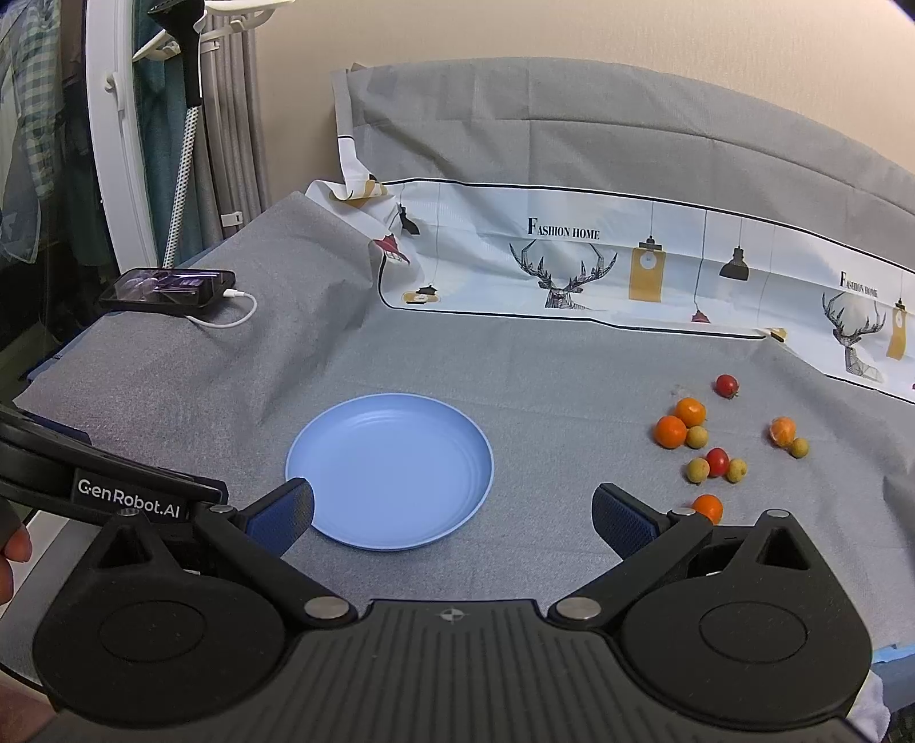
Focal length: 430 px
Suppose the image is mirrored across its vertical midline. Is the printed deer banner then left or right of centre?
A) left B) right
Answer:
A) left
Cropping steadily from the right border, which object starts losing pixels first: the printed deer banner or the black phone?
A) the printed deer banner B) the black phone
Answer:
A) the printed deer banner
Moving the black phone and the printed deer banner only sideways so that one eclipses the other as seen from the camera, which gets eclipsed, the printed deer banner or the black phone?
A) the printed deer banner B) the black phone
Answer:
A) the printed deer banner
Poking the black phone so it moves away from the image's vertical centre line: right or left side?
A) left B) right
Answer:
B) right
